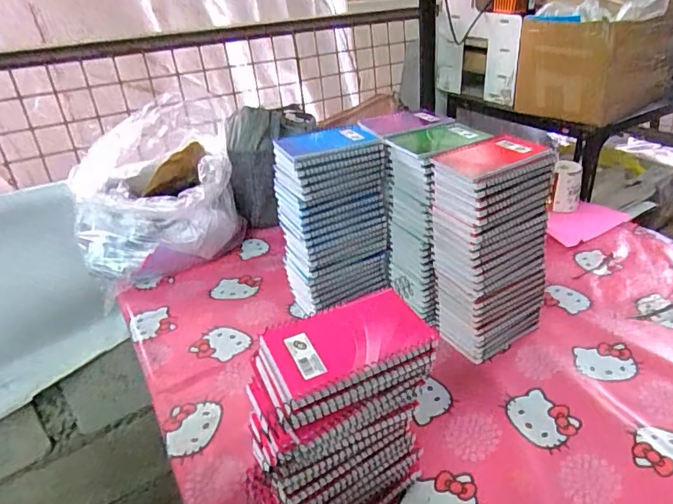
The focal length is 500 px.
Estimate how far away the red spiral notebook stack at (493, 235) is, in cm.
68.0
